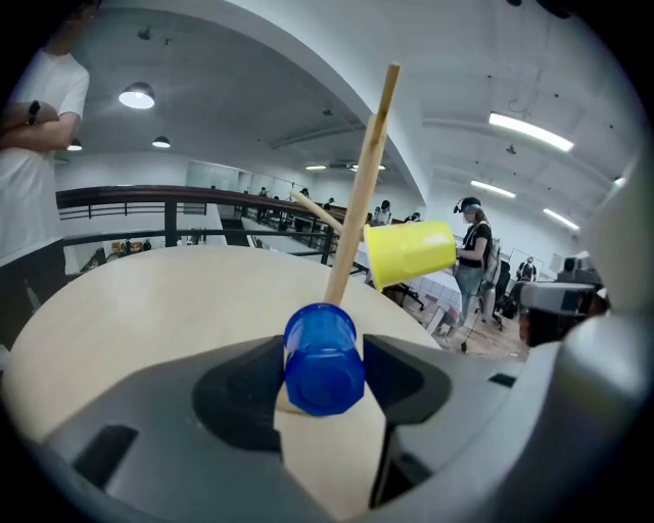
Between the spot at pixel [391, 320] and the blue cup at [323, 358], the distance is 391 millimetres.
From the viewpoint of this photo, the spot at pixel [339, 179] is 5697 millimetres away.
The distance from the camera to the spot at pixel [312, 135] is 3920 millimetres.
